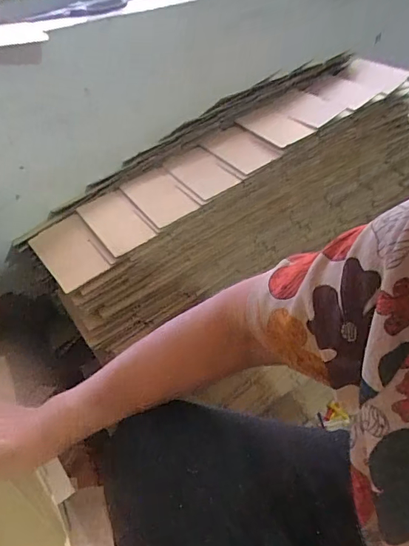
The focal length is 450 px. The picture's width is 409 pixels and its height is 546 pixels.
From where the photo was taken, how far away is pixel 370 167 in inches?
33.85

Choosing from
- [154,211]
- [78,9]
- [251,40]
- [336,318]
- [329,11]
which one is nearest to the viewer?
[336,318]

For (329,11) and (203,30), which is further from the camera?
(329,11)

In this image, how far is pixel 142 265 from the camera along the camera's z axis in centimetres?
66.9

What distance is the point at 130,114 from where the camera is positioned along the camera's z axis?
0.870m

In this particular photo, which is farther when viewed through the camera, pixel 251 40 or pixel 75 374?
pixel 251 40

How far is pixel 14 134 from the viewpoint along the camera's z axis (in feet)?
2.360

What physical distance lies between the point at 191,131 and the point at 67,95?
0.212 meters

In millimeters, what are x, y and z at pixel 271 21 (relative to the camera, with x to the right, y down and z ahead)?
(144, -536, 974)

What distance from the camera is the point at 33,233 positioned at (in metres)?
0.706

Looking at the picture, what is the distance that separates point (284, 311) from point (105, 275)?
36.8cm

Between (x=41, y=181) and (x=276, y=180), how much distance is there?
414 millimetres

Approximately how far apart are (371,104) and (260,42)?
0.334m

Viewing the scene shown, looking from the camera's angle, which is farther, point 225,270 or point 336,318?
point 225,270

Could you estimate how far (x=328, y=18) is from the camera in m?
1.098

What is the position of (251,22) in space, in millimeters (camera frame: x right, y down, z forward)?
(98, -515, 939)

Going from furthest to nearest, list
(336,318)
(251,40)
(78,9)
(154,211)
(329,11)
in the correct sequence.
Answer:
(329,11) → (251,40) → (78,9) → (154,211) → (336,318)

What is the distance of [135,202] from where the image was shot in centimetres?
70.7

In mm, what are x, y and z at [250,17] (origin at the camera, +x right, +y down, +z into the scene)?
(93, -519, 927)

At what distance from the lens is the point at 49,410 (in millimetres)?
416

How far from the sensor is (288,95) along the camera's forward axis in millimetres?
854

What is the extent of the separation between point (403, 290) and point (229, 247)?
19.88 inches

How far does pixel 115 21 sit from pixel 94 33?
0.146ft
